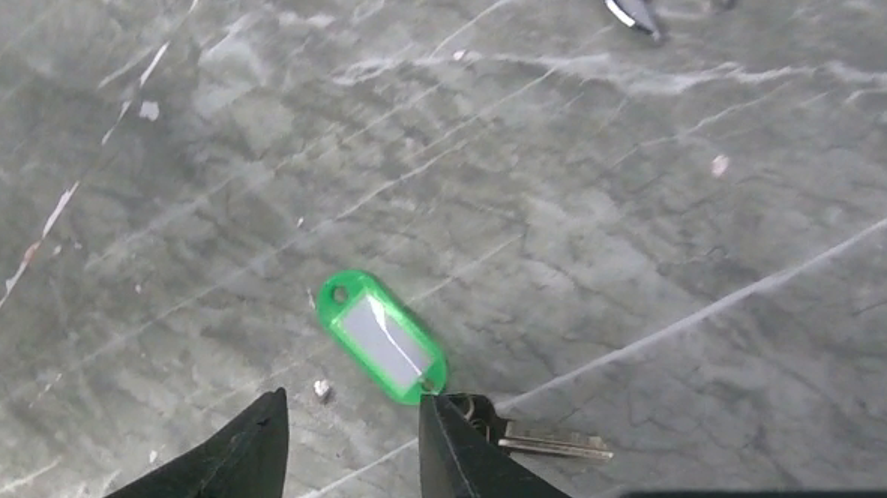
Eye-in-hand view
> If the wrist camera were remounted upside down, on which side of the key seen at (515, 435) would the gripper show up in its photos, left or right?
Right
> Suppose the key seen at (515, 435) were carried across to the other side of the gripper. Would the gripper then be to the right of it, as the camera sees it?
Yes
